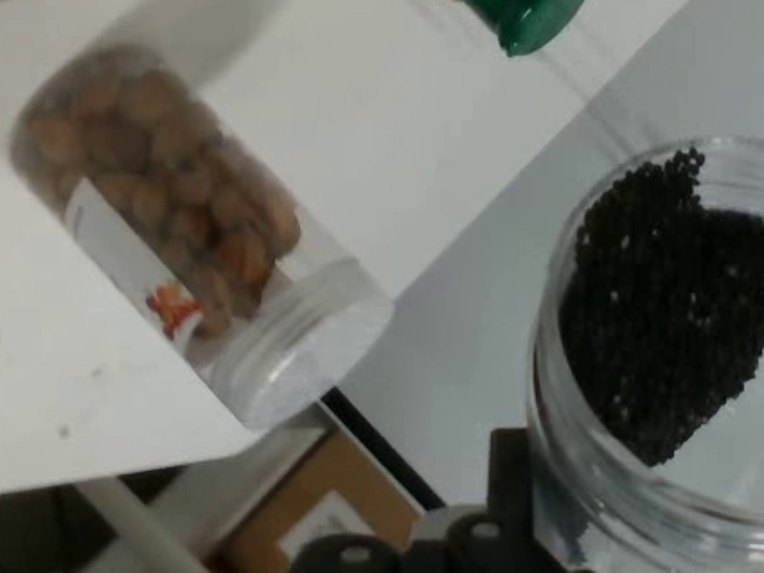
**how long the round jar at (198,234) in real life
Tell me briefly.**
My estimate is 5.1 inches.

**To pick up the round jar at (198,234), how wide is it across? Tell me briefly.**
I'd say 2.4 inches.

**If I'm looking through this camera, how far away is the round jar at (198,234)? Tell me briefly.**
Close to 13.3 inches.

